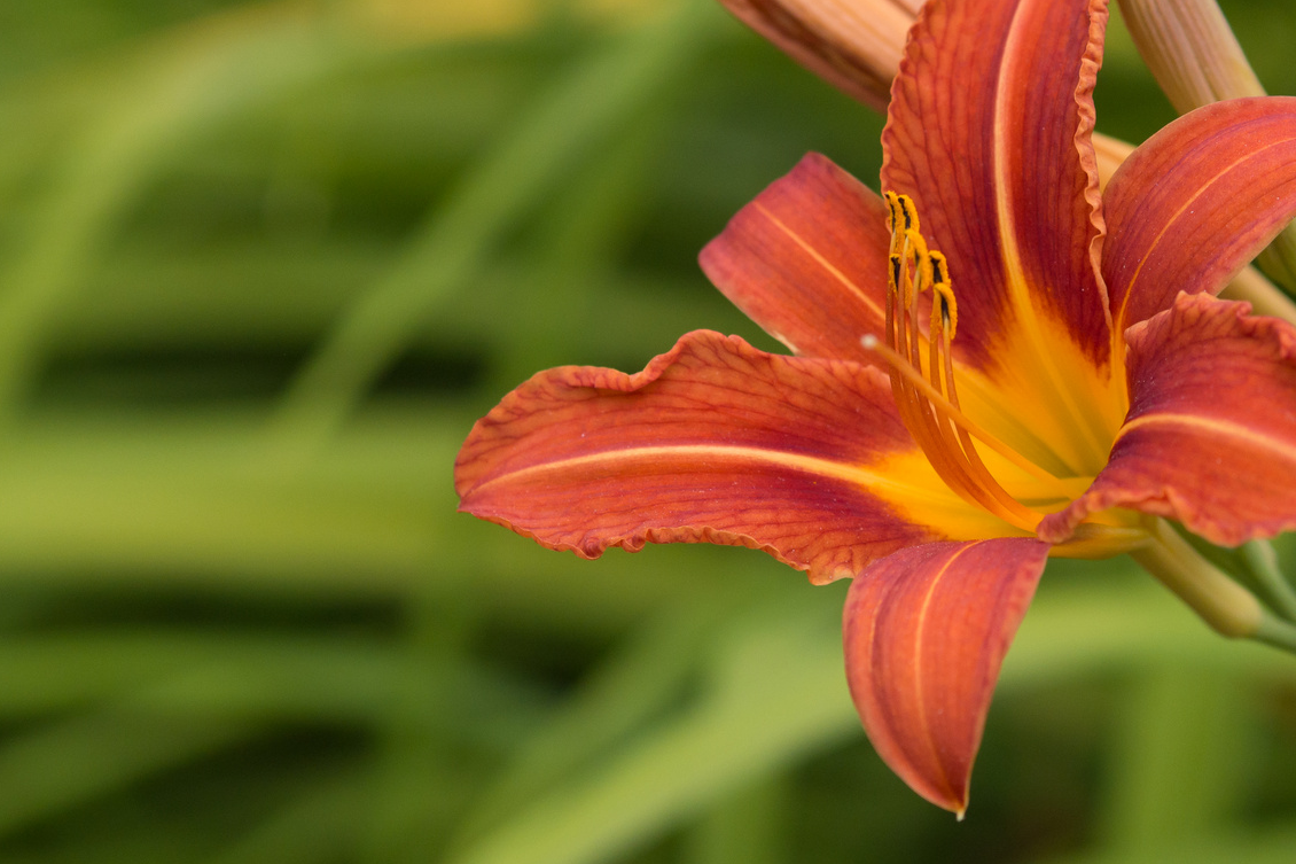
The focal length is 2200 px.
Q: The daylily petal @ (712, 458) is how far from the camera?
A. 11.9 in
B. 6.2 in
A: A
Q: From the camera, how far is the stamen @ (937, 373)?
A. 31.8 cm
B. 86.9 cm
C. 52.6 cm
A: A
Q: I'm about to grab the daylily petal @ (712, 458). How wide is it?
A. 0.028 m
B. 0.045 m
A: A
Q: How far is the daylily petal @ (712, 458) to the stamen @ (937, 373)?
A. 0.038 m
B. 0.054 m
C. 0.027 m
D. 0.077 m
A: A
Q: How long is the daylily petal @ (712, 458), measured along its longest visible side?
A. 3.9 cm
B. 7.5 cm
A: B
